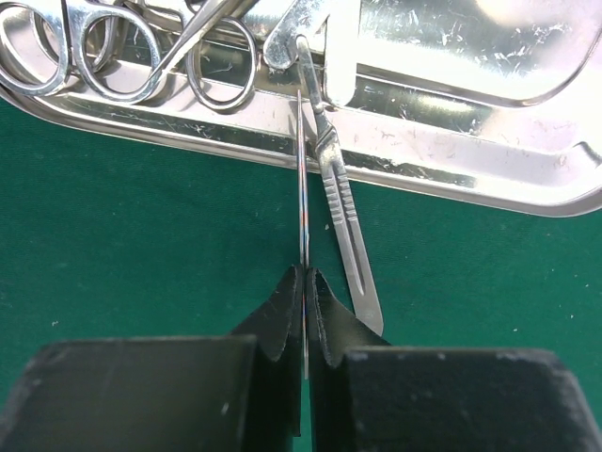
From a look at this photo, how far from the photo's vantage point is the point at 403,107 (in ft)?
0.44

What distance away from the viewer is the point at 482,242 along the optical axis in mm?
161

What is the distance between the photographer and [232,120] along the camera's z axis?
0.13 m

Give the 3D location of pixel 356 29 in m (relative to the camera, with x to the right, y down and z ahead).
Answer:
(0.016, -0.067, 0.122)

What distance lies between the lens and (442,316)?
0.18m

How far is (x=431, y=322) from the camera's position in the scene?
178 millimetres

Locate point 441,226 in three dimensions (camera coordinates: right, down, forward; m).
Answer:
(0.056, -0.002, 0.157)

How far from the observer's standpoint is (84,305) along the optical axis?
16.0 centimetres

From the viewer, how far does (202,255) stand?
154mm

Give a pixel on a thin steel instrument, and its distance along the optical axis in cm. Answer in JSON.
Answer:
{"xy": [302, 198], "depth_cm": 14.5}

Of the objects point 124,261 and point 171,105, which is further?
point 124,261

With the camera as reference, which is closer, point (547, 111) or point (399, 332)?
point (547, 111)

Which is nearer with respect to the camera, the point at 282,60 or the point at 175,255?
the point at 282,60

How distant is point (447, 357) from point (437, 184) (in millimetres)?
124

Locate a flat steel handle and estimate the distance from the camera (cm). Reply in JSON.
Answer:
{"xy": [343, 217], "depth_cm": 14.3}

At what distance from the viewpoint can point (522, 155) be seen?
14.5 centimetres

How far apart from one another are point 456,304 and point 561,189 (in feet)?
0.22

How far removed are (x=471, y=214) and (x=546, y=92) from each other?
52 millimetres

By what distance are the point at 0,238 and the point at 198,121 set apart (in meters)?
0.09
